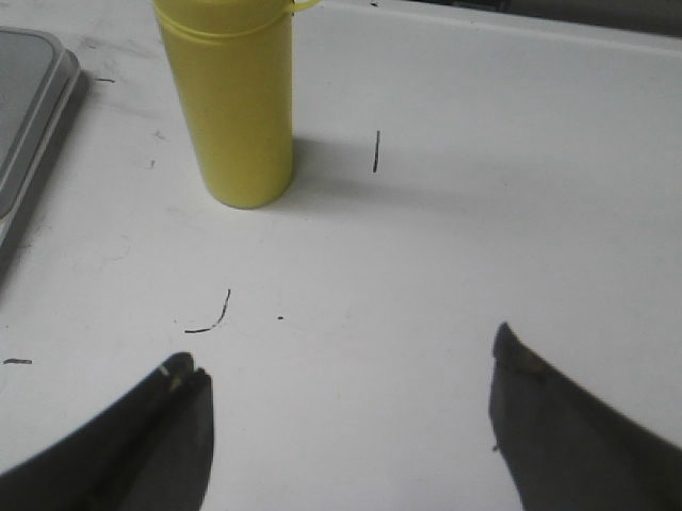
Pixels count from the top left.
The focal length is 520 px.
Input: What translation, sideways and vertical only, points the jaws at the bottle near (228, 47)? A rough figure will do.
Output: Slide 52 mm left and 70 mm up.
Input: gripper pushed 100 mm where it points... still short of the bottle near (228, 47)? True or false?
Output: true
